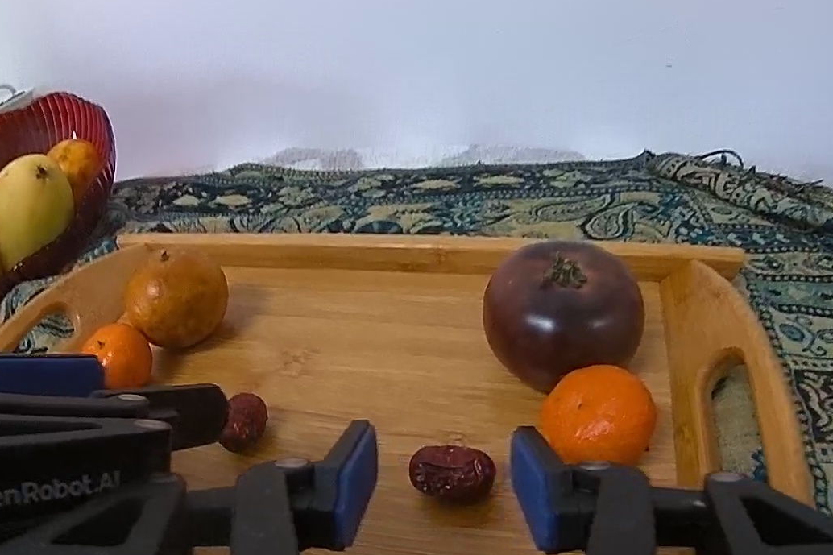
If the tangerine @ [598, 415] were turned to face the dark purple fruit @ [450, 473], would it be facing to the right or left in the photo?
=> left
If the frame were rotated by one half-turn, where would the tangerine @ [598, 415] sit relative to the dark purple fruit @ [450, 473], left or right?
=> left
